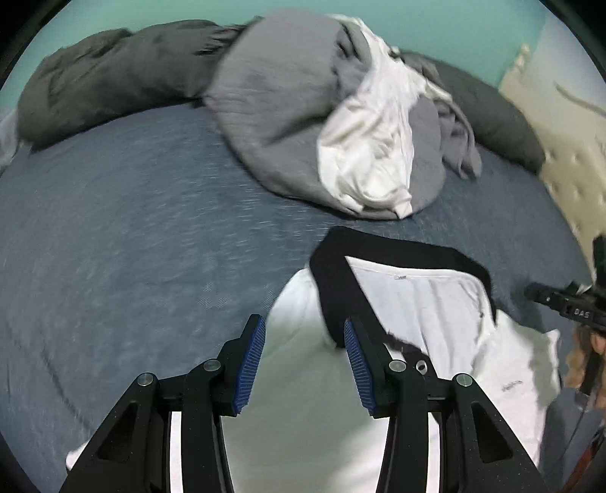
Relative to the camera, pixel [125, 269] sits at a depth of 167 mm.
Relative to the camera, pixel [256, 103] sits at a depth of 212 mm.
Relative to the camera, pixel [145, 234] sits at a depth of 188 mm.
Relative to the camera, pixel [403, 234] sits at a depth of 249 mm.
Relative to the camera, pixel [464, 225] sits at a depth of 284 mm.
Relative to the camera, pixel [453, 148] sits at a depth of 358 mm.
